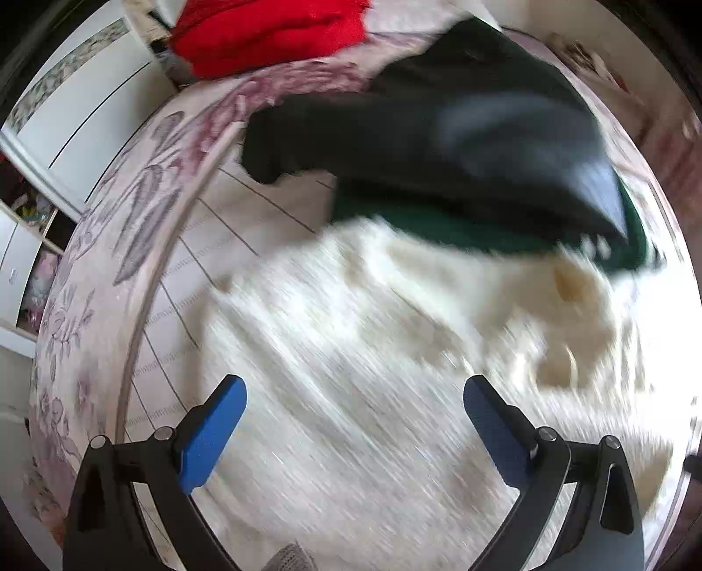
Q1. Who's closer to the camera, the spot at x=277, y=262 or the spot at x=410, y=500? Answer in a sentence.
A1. Weighing the spot at x=277, y=262 against the spot at x=410, y=500 for camera distance, the nearer is the spot at x=410, y=500.

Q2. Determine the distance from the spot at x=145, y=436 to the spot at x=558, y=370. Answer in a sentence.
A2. The spot at x=145, y=436 and the spot at x=558, y=370 sit about 43.9 centimeters from each other.

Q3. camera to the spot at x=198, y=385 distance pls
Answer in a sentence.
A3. Seen from the camera, the spot at x=198, y=385 lies at a depth of 23.4 centimeters.

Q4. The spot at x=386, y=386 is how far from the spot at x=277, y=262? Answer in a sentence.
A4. The Euclidean distance from the spot at x=277, y=262 to the spot at x=386, y=386 measures 12.9 centimeters.

